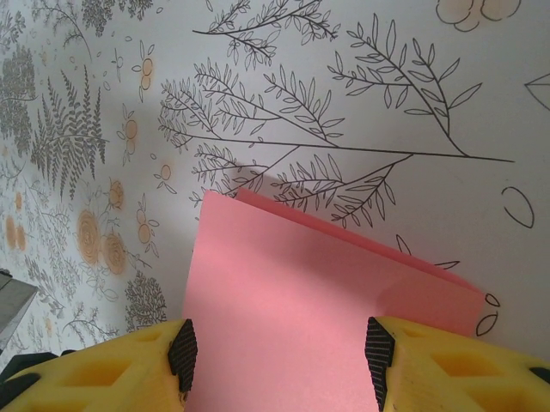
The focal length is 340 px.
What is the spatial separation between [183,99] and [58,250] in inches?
8.30

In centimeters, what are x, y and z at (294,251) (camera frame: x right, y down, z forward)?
(0.6, 1.6, 12.2)

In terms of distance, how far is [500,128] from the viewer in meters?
0.082

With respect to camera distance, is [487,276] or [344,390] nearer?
[487,276]

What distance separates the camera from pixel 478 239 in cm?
8.7

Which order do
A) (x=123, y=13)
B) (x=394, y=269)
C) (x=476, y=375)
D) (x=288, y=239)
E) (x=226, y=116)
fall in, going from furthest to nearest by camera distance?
(x=123, y=13) → (x=226, y=116) → (x=288, y=239) → (x=394, y=269) → (x=476, y=375)

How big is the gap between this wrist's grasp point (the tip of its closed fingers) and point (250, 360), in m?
0.057

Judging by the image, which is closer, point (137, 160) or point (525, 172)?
point (525, 172)

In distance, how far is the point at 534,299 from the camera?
0.264ft

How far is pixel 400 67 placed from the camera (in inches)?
3.81

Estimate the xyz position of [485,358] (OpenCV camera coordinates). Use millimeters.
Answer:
(42, 31, 67)

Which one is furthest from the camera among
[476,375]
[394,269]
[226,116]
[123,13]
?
[123,13]

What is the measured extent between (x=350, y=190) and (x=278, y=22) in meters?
0.068

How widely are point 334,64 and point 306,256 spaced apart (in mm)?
65

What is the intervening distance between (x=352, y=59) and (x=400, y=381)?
0.091 m

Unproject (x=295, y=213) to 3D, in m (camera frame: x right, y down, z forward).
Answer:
(0.006, 0.003, 0.124)

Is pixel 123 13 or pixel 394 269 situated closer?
pixel 394 269

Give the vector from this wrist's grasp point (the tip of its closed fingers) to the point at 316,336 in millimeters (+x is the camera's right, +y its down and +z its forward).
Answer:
(13, 11, 25)

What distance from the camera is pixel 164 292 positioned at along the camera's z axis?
0.604ft

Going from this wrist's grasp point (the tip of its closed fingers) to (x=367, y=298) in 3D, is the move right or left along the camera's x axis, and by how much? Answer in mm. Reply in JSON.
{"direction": "right", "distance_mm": 27}

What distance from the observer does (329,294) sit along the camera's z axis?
0.375 ft

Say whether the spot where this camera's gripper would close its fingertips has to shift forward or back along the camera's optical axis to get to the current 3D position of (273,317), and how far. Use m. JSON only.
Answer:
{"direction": "forward", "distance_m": 0.037}

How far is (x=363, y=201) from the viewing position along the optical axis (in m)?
0.107

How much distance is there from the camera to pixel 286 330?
12.6 centimetres

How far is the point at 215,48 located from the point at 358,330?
127 millimetres

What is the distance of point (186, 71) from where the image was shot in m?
0.159

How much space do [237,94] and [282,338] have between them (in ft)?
0.325
